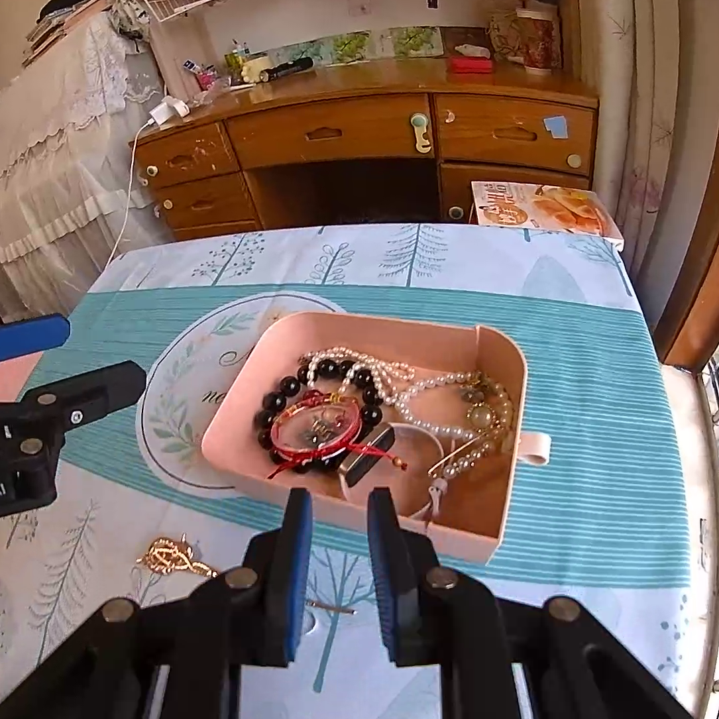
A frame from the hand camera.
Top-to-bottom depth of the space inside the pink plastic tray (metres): 0.04 m
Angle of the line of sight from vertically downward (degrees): 42°
